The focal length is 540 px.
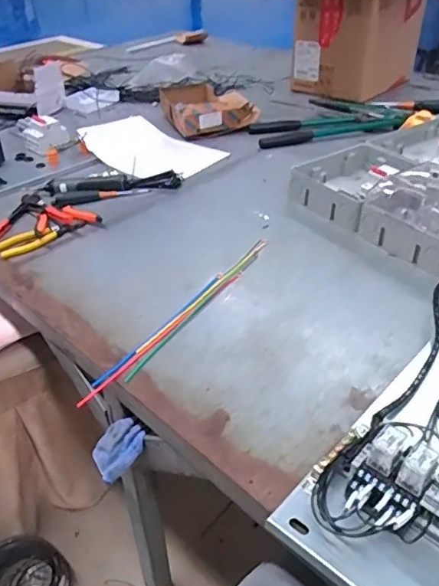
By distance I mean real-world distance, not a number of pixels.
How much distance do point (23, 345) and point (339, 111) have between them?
0.94 m

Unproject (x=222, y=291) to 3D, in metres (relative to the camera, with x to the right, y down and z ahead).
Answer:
(0.004, -0.002, 0.793)

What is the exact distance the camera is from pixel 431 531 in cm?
46.7

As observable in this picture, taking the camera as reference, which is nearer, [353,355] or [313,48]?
[353,355]

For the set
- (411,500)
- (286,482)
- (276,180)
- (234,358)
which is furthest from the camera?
(276,180)

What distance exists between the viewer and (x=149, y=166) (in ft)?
3.83

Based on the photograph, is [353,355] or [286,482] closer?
[286,482]

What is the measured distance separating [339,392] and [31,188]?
0.73m

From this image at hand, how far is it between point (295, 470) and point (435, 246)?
0.44m

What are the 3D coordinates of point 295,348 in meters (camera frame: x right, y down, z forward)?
(0.097, 0.072, 0.693)

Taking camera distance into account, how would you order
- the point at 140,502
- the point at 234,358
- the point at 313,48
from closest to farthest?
the point at 234,358
the point at 140,502
the point at 313,48

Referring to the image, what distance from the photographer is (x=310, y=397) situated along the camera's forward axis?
624mm

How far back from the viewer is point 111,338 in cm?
70.5

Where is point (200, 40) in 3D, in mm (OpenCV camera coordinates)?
(-74, -956, 2053)

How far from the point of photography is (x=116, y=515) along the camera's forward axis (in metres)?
1.17

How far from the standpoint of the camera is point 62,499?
1135 millimetres

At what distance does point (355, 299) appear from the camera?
80.1cm

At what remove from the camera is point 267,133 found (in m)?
1.28

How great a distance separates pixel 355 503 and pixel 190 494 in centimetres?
72.7

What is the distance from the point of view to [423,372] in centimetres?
63.7

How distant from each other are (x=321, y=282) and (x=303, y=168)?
29.2 centimetres

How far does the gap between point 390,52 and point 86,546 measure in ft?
4.77

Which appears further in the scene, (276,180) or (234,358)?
(276,180)
